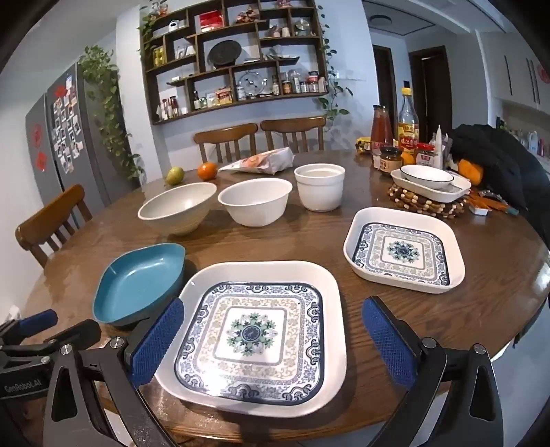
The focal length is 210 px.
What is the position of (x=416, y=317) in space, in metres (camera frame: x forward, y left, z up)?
(0.146, -0.127, -0.082)

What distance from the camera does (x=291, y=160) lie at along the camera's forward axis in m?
0.574

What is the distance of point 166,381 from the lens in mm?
110

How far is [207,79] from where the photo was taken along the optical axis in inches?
48.83

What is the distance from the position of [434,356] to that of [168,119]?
5.517 feet

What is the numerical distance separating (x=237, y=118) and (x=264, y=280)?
1476 millimetres

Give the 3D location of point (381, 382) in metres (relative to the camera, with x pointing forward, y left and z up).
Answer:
(0.104, -0.076, -0.111)

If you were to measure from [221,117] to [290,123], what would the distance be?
1.697 ft

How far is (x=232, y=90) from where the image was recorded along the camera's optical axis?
47.60 inches

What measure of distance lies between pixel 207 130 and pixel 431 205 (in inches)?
60.43

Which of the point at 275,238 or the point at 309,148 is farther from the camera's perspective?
the point at 309,148

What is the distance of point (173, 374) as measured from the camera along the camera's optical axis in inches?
4.79

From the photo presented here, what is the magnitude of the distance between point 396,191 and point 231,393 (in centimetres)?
39.2

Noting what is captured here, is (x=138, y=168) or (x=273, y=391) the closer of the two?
(x=273, y=391)

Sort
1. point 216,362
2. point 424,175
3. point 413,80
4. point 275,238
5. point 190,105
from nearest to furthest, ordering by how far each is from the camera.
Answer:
point 216,362 < point 275,238 < point 424,175 < point 190,105 < point 413,80

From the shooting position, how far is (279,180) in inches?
13.96

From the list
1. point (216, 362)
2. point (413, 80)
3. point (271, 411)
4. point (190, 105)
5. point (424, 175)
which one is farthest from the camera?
point (413, 80)

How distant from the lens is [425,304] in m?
0.155

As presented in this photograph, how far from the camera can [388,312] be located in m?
0.082

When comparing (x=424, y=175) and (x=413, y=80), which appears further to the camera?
(x=413, y=80)

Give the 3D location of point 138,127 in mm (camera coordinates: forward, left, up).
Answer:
(1214, 1002, 726)

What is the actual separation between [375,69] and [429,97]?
2168 mm

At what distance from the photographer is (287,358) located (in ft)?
0.442
